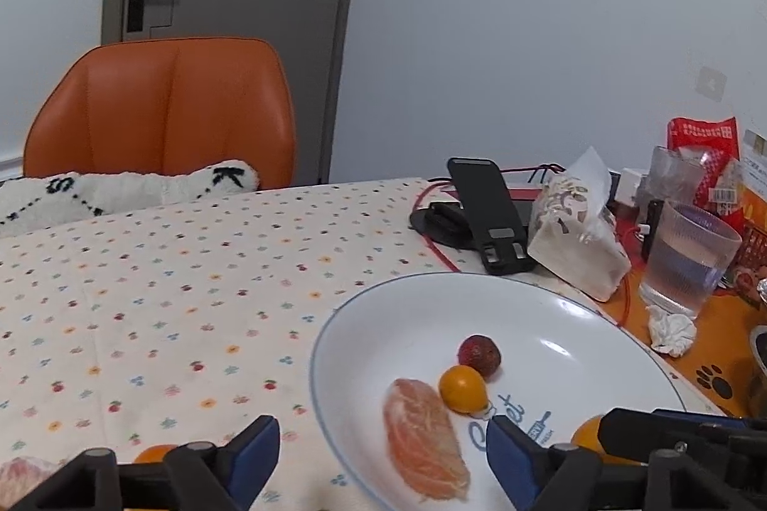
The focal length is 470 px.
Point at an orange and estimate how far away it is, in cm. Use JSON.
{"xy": [461, 385], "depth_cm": 23.7}
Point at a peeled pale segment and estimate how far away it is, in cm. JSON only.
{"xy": [422, 442], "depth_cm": 20.0}
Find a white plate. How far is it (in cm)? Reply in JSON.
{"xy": [569, 365], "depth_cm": 27.9}
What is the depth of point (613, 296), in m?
0.397
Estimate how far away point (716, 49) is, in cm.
55.4
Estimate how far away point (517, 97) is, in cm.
97.6
